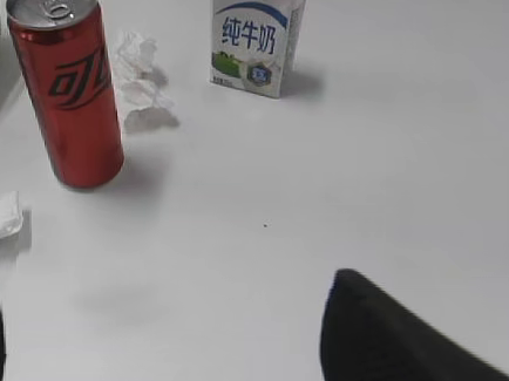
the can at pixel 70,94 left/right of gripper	Left.
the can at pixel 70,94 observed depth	0.362 m.
